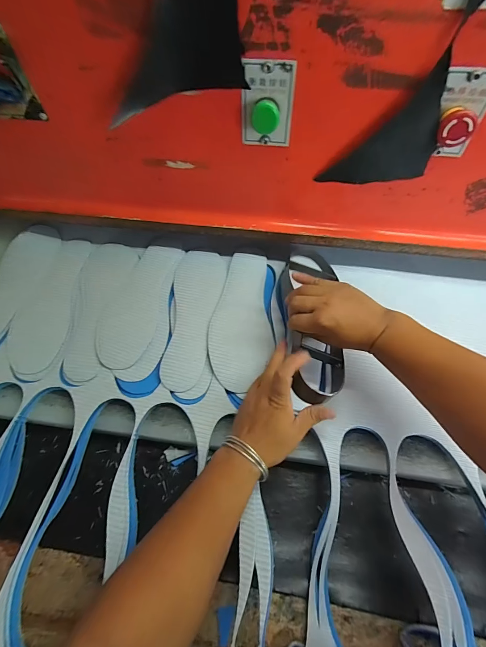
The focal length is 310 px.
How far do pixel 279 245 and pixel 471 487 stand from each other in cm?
42.1

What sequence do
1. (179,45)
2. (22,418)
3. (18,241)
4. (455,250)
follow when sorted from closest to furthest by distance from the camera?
(179,45)
(22,418)
(455,250)
(18,241)

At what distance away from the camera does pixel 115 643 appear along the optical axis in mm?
247

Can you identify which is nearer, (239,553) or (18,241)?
(239,553)

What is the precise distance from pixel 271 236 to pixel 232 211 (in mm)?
76

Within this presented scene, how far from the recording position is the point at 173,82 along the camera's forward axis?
32.8 centimetres

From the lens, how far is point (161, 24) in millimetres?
290

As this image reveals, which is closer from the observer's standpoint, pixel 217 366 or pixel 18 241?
pixel 217 366

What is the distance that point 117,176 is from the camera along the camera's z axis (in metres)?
0.483

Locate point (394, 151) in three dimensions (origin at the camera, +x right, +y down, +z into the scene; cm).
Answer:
(18.3, -20.8, 37.6)

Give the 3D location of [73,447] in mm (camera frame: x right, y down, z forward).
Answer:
(-219, 161, 404)

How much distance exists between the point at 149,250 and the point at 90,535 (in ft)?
1.447

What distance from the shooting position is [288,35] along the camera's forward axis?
313 millimetres

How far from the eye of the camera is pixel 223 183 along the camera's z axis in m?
0.459

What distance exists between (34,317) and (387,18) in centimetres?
58.6

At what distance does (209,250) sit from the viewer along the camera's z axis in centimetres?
56.4

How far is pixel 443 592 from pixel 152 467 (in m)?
0.346

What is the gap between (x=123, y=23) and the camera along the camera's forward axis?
1.059 feet

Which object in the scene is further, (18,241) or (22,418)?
(18,241)

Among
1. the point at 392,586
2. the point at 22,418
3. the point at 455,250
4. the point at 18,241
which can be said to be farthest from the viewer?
the point at 18,241

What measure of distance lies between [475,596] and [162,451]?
16.12 inches

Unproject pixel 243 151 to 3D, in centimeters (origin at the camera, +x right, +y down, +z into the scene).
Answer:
(0.1, -23.1, 41.8)

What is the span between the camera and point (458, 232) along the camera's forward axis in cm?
47.7
